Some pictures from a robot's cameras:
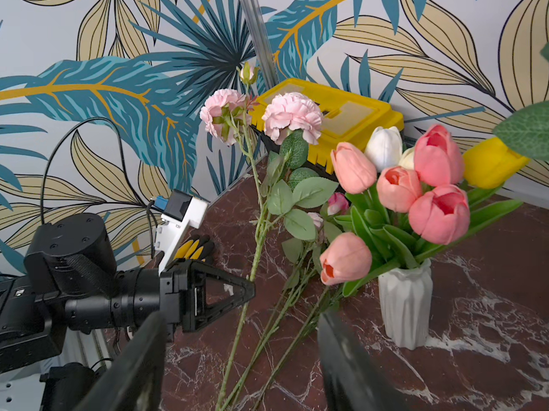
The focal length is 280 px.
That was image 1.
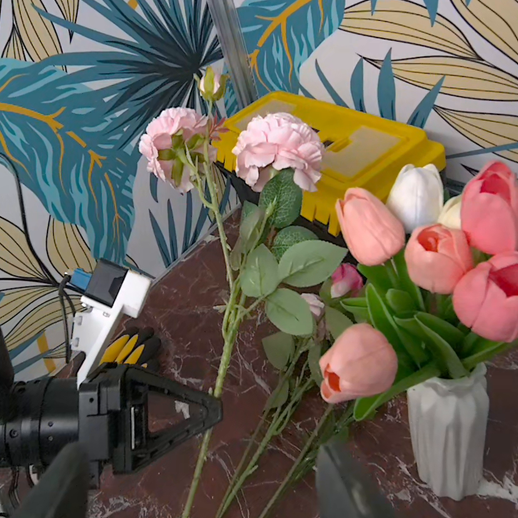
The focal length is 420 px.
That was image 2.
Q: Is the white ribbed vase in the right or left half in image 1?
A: right
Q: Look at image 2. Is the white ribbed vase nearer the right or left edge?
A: right
